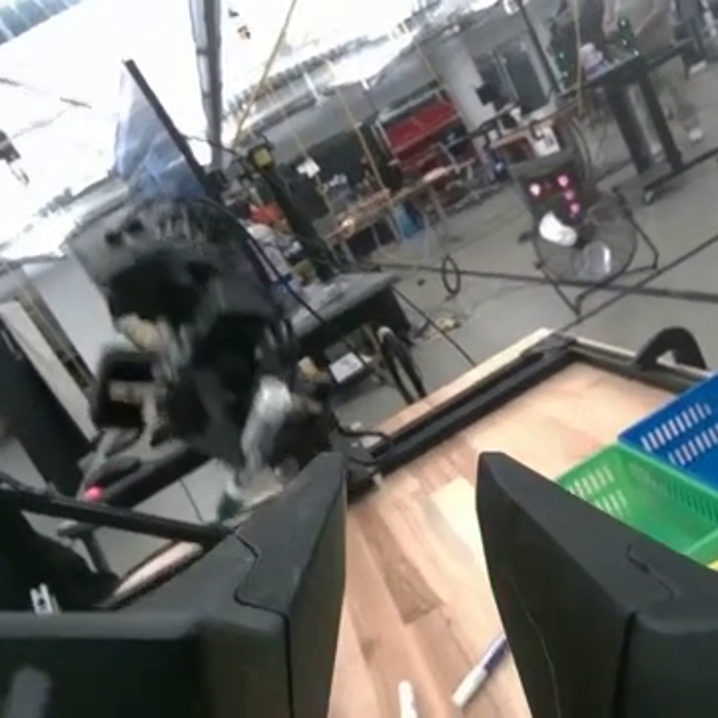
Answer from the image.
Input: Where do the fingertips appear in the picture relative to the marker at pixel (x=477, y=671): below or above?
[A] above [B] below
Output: A
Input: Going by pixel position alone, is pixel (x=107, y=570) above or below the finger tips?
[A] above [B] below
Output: B
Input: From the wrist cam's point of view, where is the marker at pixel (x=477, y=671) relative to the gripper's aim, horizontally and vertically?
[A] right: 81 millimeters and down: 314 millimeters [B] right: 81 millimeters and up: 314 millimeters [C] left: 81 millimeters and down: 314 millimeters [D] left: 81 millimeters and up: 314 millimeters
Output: A
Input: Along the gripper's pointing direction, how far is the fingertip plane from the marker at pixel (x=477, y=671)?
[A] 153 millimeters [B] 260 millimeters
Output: B
